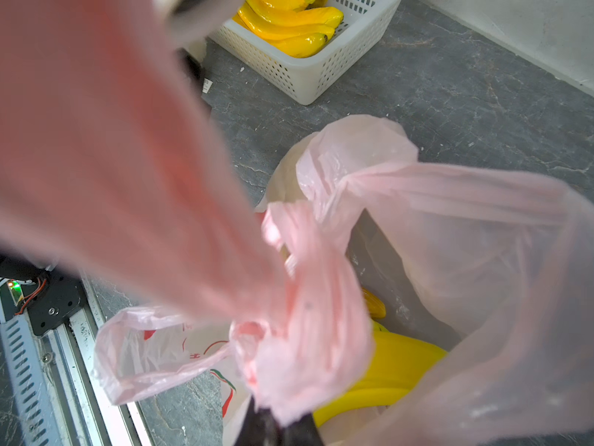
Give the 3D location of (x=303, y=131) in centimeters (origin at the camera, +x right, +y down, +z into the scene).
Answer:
(0.9, -13.3, 38.9)

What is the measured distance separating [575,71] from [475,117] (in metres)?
0.170

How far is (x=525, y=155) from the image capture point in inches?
13.70

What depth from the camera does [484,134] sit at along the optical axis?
36.3cm

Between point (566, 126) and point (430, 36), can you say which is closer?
point (566, 126)

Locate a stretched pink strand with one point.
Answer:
(94, 155)

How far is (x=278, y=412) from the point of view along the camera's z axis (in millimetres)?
65

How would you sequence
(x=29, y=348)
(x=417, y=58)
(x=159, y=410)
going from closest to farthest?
1. (x=159, y=410)
2. (x=29, y=348)
3. (x=417, y=58)

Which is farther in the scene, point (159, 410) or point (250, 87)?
point (250, 87)

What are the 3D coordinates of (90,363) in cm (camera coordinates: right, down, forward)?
(-25.9, 16.4, 29.7)

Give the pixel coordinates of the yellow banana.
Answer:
(394, 367)

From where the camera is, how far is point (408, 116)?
38.3 cm

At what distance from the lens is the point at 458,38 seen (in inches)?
16.85

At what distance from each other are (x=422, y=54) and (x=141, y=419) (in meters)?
0.623

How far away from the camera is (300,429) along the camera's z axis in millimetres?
62

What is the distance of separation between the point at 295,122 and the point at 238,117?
0.095m

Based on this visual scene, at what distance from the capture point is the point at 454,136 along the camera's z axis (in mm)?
366

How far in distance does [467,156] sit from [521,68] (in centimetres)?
17.4

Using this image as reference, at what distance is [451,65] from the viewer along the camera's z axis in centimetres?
40.9
